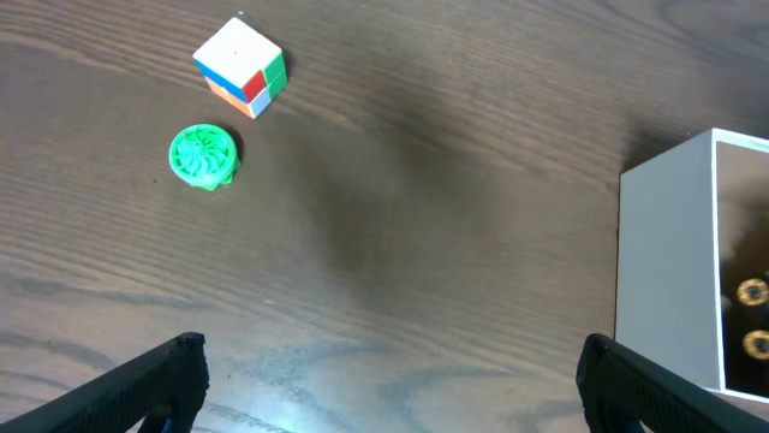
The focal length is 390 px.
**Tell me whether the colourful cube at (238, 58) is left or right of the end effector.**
left

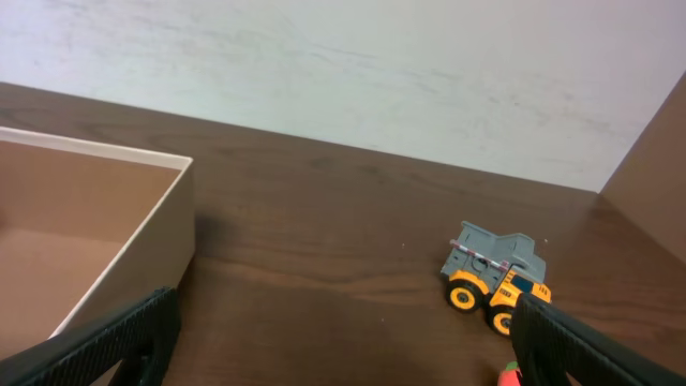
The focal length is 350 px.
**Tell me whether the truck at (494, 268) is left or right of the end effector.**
right

